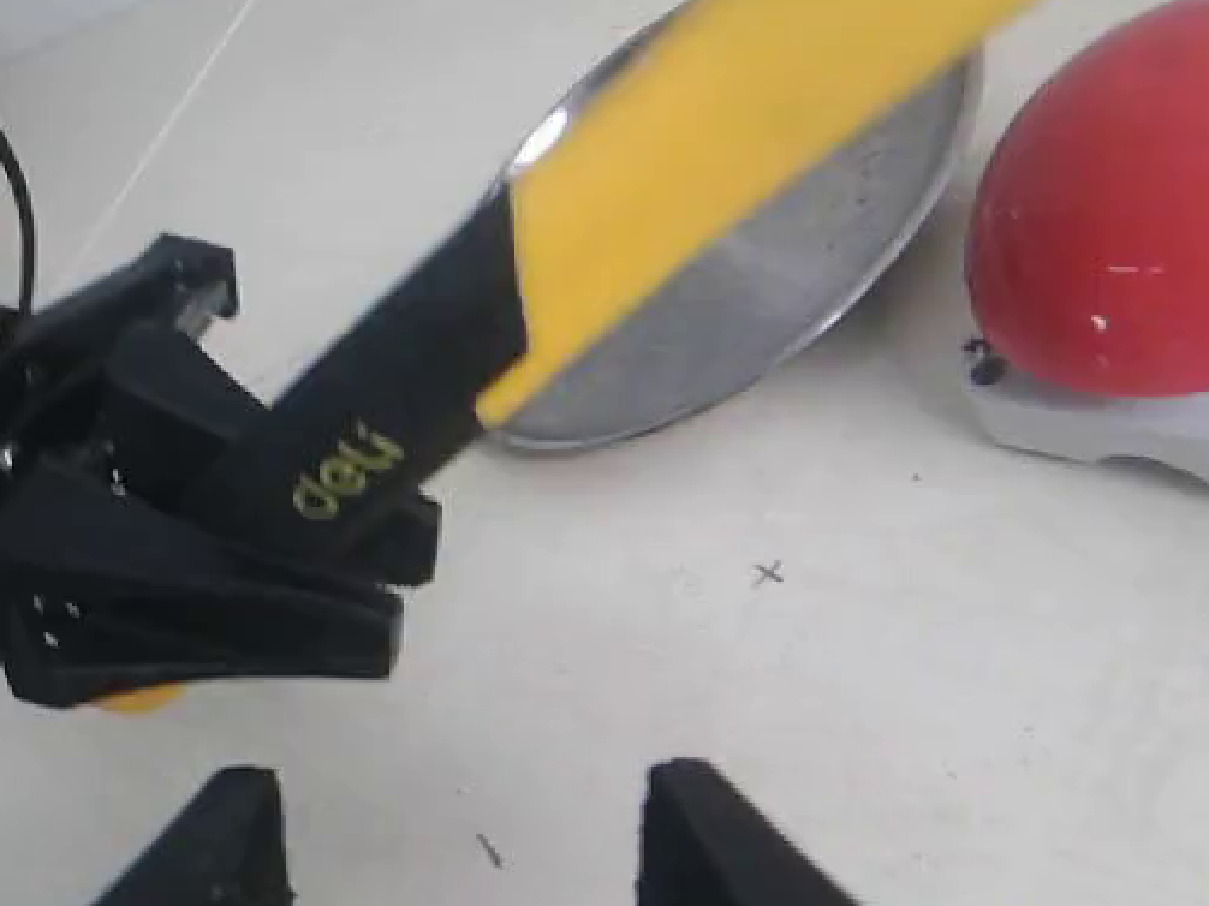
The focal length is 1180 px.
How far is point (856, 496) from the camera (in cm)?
30.4
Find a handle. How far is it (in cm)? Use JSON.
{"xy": [722, 121], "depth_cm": 14.4}
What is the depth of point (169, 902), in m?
0.088
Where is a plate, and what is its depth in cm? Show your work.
Location: (818, 265)
Endpoints: (555, 450), (966, 140)
Size in the image = sqrt((966 - 555)^2 + (450 - 140)^2) = 515 px
Real size: about 14.3 cm
Distance = focal length * real size / size in the image = 1180 * 14.3 / 515 = 32.8 cm
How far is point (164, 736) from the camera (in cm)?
46.1
